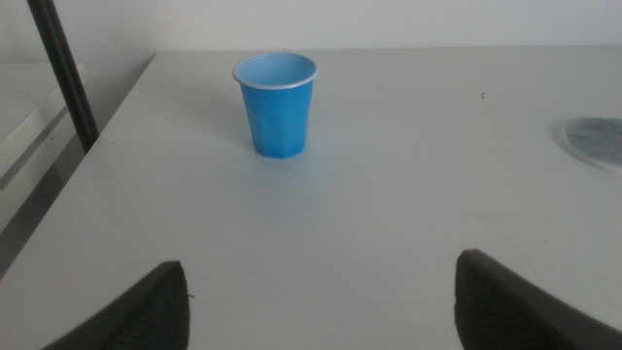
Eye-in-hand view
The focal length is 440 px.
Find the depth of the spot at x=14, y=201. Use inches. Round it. 18 in
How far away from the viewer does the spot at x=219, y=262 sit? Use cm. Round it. 31 cm
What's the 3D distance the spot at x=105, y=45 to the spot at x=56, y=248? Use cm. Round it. 40 cm
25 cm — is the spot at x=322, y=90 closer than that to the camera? no
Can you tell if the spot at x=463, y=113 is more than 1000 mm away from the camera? no
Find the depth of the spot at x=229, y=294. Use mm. 283 mm
